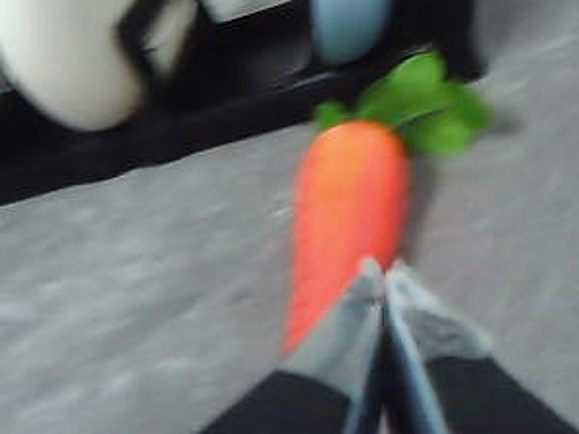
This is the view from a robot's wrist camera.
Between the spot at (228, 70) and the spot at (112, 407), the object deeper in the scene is the spot at (228, 70).
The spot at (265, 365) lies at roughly 32.6 cm from the camera.
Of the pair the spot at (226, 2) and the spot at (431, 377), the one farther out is the spot at (226, 2).
